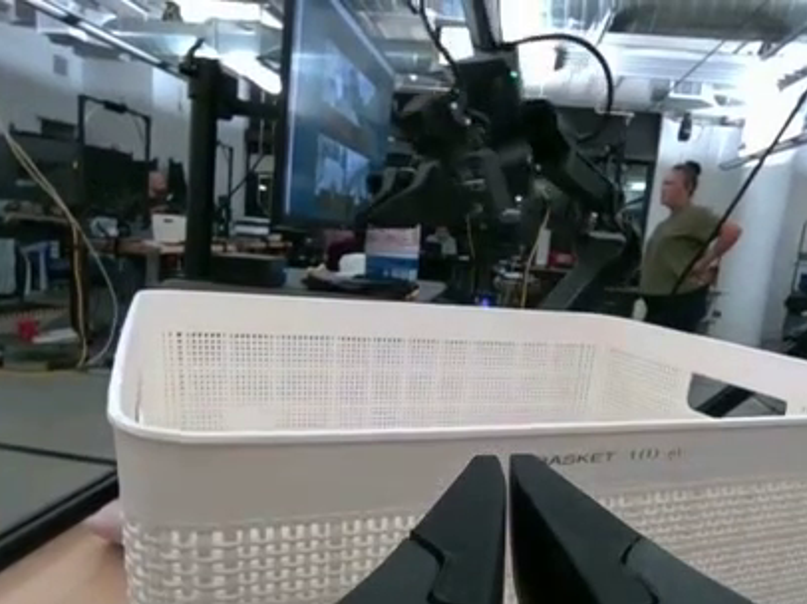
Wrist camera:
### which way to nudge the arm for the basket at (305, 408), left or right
left

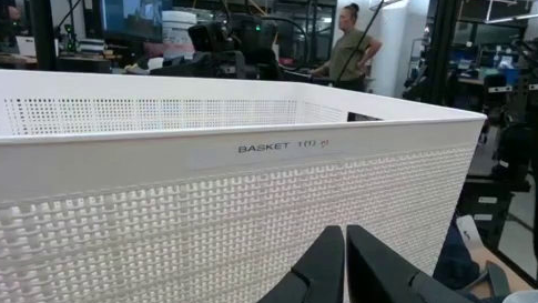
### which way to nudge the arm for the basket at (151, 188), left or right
left

